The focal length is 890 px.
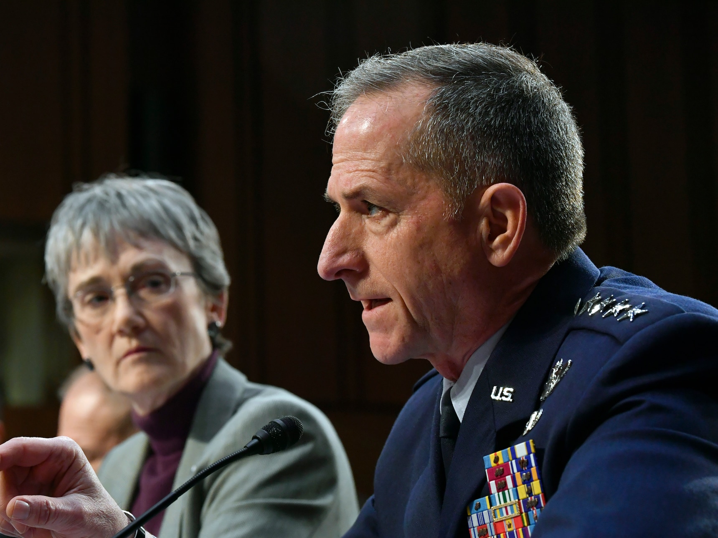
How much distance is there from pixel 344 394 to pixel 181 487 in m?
3.90

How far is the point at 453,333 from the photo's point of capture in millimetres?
1565

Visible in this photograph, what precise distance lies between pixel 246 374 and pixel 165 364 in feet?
9.29

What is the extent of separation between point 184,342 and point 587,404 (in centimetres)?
159

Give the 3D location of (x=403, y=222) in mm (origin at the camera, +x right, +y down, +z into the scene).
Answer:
(77, -80, 1539)

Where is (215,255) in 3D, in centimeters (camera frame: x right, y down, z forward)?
(-46, -4, 284)

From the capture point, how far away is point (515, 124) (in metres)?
1.54

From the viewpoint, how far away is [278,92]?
5529mm

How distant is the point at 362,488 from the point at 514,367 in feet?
12.8

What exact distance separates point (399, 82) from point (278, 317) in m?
3.91

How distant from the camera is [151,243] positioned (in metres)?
2.68

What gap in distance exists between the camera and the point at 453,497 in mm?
1476

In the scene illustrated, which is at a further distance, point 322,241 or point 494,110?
point 322,241

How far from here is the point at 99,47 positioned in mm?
5575

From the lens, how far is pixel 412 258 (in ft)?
5.02

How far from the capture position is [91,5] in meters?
5.60

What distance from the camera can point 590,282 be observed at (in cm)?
154

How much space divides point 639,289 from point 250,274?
414 cm

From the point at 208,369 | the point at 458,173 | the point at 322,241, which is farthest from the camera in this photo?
the point at 322,241

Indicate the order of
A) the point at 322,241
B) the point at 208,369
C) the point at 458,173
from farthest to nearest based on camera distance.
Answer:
1. the point at 322,241
2. the point at 208,369
3. the point at 458,173

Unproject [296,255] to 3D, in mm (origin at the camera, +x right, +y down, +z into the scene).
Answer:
(-387, -85, 5469)

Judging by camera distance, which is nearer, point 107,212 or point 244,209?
point 107,212

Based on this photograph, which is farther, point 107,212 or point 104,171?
point 104,171
